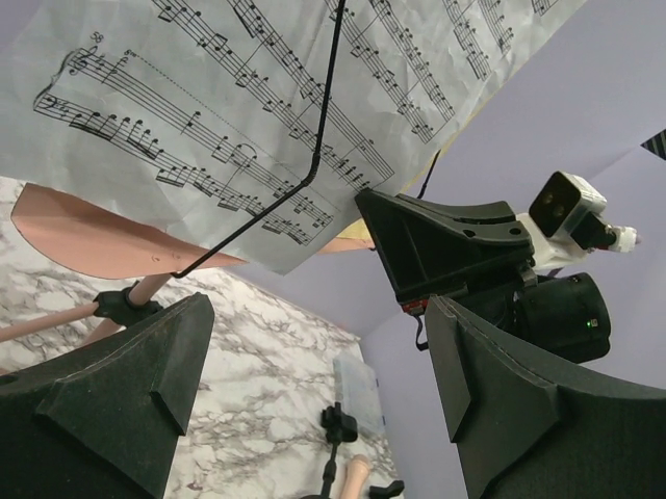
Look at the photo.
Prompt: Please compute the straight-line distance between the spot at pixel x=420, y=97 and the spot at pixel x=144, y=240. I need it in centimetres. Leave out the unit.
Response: 17.4

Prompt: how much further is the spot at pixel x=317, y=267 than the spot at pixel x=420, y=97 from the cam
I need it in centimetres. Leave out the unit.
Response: 84.7

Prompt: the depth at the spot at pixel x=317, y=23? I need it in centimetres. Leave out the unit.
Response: 18.7

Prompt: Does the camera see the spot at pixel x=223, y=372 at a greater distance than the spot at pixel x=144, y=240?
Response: Yes

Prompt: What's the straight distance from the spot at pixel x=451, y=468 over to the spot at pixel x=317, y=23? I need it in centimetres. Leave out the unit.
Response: 103.9

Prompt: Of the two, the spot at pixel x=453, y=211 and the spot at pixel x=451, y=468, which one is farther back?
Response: spot at pixel x=451, y=468

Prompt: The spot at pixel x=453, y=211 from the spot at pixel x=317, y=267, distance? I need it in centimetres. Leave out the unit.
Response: 80.8

